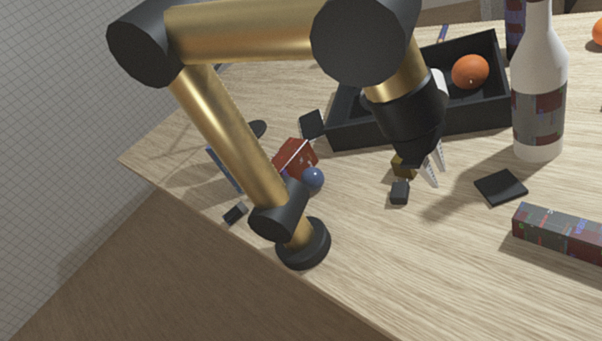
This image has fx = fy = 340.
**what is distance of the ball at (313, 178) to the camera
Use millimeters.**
777

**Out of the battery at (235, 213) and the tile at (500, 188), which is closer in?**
tile

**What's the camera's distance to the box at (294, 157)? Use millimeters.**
822

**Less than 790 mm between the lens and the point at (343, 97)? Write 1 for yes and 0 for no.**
0

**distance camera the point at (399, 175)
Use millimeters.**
732

